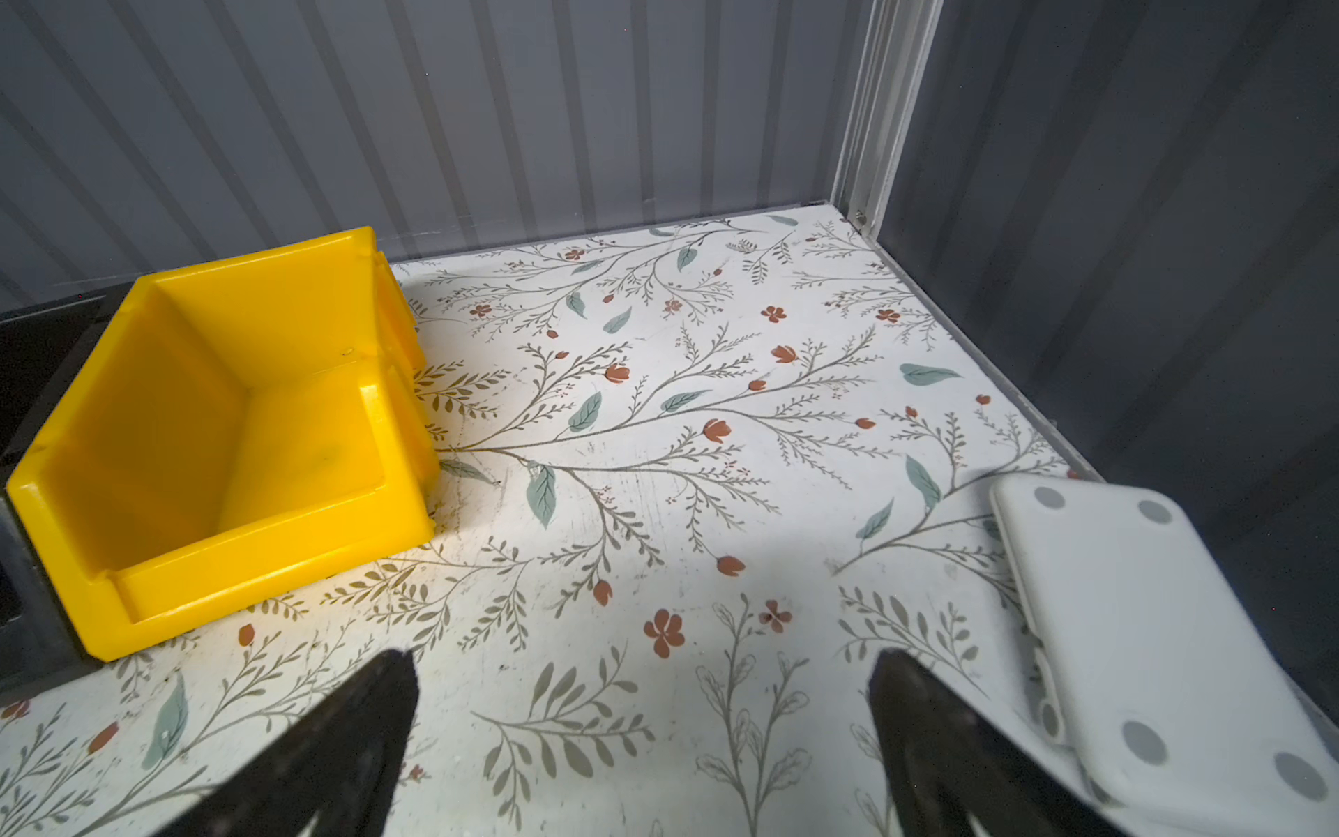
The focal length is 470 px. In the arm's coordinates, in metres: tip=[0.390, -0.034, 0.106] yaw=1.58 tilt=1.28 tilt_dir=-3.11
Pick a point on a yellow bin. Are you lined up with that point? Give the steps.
Yellow bin: at (225, 469)
Spot straight below the gripper: (664, 785)
Gap right in the image ≈ -0.233 m
Gap up in the image ≈ 0.125 m
Image right, in the arm's axes = (cos(yaw), sin(yaw)) = (cos(1.58), sin(1.58)) = (-0.009, 1.000)
Image up, in the arm's axes = (-sin(yaw), cos(yaw)) = (-1.000, -0.009)
Move = gap right · image right + gap up · image up = -0.233 · (-0.009, 1.000) + 0.125 · (-1.000, -0.009) = (-0.123, -0.234) m
Target = tip + move = (0.390, -0.034) + (-0.123, -0.234) = (0.267, -0.268) m
Distance to move = √((-0.123)² + (-0.234)²) = 0.264 m
Lined up (within 0.02 m)? 0.264 ≥ 0.02, so no
